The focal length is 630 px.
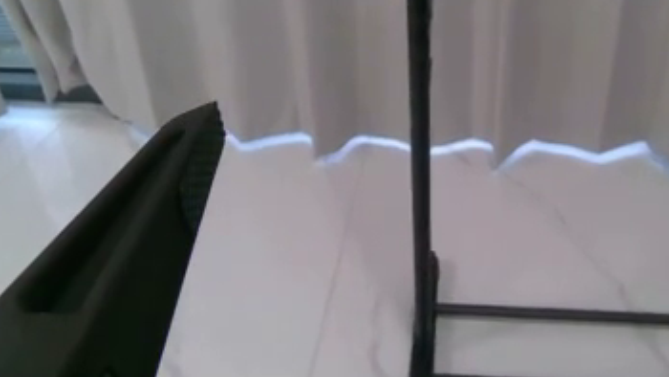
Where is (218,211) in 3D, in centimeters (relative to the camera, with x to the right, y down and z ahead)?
(-23.3, 4.5, 133.9)

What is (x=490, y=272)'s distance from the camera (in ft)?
3.758

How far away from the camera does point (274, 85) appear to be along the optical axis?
1.463m

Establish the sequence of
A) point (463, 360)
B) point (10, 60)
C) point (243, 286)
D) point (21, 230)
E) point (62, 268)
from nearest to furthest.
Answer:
point (62, 268) < point (463, 360) < point (243, 286) < point (21, 230) < point (10, 60)

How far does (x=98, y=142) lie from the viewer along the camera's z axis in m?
1.589

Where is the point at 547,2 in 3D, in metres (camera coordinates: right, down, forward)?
(0.447, -0.387, 1.229)

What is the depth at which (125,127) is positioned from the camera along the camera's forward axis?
1.636 metres

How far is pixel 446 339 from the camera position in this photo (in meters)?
1.028

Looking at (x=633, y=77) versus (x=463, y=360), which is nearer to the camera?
(x=463, y=360)

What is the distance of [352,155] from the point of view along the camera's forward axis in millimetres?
1463

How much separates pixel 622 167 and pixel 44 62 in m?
1.437

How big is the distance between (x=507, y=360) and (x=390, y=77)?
690 mm

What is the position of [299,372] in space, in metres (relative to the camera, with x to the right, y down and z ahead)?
(-0.050, 0.285, 1.009)

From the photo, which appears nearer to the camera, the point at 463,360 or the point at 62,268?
the point at 62,268

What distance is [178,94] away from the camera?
1.528m

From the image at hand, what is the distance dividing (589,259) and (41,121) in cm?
137.6

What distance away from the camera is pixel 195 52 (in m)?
1.484

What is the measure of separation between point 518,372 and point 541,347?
0.065 meters

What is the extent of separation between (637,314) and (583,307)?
0.291ft

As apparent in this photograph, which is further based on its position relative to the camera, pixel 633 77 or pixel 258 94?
pixel 258 94

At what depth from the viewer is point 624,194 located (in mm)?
1285

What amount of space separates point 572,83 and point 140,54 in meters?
0.982

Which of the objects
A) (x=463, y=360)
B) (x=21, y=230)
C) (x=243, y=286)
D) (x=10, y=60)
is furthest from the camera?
(x=10, y=60)
